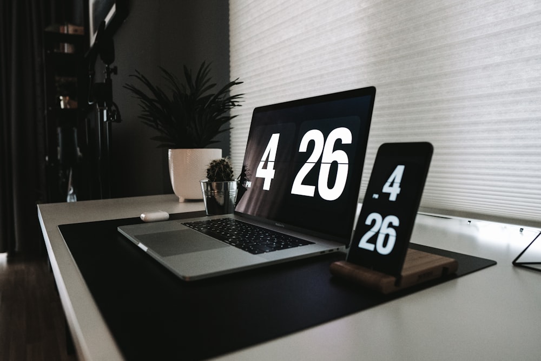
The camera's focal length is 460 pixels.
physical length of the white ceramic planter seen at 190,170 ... 145 mm
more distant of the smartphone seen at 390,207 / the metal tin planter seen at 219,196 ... the metal tin planter
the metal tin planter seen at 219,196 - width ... 73 mm
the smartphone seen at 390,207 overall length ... 148 mm
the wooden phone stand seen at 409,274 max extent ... 143 mm
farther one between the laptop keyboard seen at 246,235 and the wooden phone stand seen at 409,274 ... the laptop keyboard
